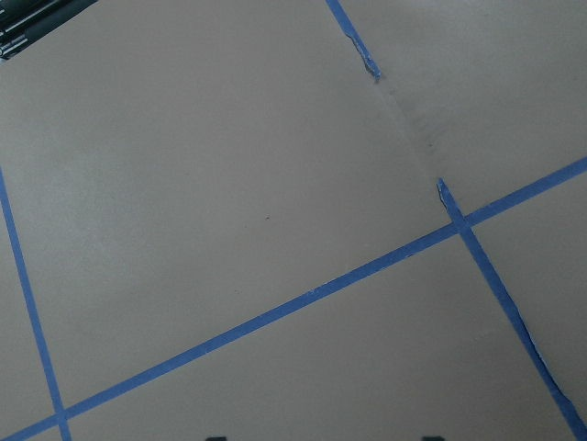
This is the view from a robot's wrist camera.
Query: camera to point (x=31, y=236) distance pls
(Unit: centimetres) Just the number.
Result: 44.4
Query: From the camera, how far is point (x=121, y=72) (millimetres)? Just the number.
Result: 450
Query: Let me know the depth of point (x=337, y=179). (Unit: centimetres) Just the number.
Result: 37.4
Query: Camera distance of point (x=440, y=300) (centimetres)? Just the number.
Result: 33.8
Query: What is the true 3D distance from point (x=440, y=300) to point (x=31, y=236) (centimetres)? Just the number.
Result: 40.7
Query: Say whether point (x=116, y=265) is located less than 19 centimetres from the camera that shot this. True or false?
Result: False.
